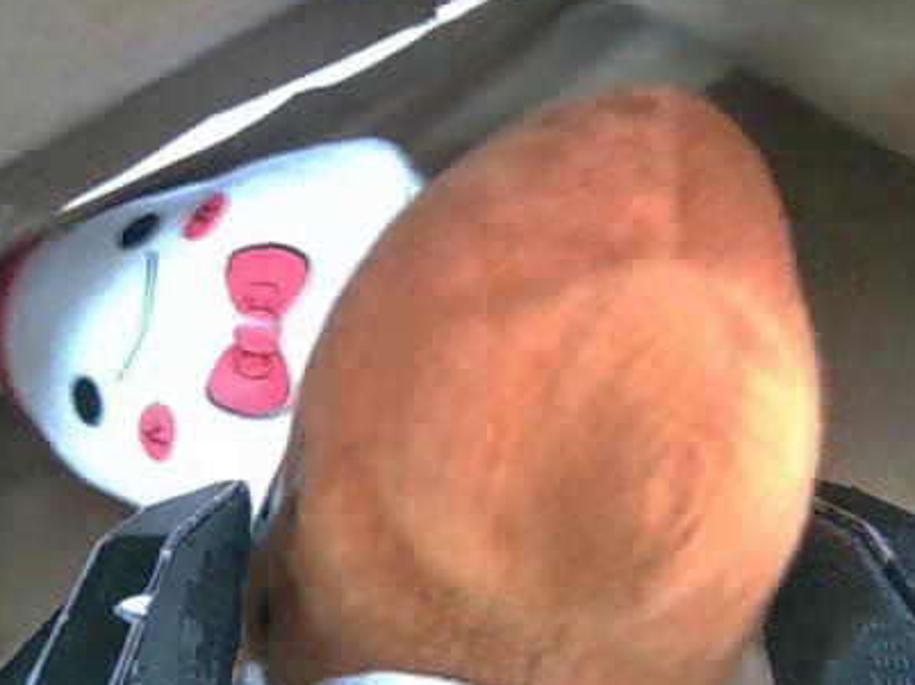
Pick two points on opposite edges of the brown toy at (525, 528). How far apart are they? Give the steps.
True size ~ 4.6 cm
Edge pixels: (288, 465), (771, 595)
Size in pixels = sqrt((771 - 288)**2 + (595 - 465)**2) = 500 px
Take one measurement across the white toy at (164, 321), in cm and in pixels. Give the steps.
True size ~ 5.9 cm
Edge pixels: (84, 481), (242, 166)
Size in pixels = sqrt((242 - 84)**2 + (481 - 166)**2) = 352 px
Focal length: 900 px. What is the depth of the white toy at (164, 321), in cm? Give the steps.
Depth = focal length * true size / size in pixels = 900 * 5.9 / 352 = 15.1 cm
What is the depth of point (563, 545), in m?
0.070
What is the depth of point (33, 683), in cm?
6.8
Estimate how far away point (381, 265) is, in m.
0.082
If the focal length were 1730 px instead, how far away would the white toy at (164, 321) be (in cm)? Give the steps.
Depth = focal length * true size / size in pixels = 1730 * 5.9 / 352 = 29.0 cm
